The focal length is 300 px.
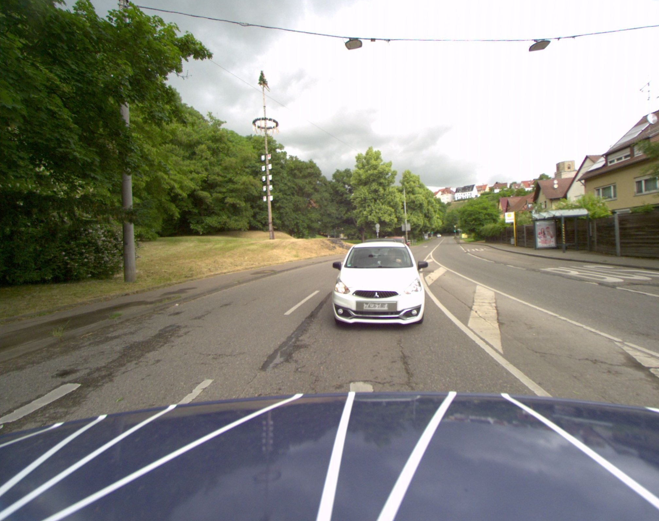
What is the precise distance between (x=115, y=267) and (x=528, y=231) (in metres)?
28.6

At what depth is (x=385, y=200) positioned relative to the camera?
4351 centimetres

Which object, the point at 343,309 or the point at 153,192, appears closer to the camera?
the point at 343,309

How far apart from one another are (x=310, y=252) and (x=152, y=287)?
15795mm

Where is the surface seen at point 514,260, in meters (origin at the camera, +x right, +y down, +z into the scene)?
(11.28, -0.01, 17.32)

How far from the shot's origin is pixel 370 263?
7.00 meters

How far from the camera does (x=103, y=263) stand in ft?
37.1

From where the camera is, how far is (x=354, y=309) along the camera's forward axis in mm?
4859

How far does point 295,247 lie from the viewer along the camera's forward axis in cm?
2645

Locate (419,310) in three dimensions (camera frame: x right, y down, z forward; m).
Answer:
(1.47, 0.81, 4.82)

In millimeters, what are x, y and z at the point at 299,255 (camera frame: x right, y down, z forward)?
(-2282, -418, 23753)

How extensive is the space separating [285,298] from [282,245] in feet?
59.7

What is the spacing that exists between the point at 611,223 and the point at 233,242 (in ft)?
90.0

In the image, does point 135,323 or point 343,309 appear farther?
point 135,323

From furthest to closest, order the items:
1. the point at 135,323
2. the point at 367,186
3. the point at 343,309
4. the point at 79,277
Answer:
the point at 367,186
the point at 79,277
the point at 135,323
the point at 343,309

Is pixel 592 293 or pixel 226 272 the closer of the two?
pixel 592 293

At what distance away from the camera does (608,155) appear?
25421mm

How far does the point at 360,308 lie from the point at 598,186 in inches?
1374

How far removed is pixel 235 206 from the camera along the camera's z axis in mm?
46279

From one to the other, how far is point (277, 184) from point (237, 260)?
3213 cm

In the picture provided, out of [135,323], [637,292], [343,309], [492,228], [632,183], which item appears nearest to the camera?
[343,309]

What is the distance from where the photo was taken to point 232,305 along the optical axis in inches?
329

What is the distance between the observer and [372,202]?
145 feet
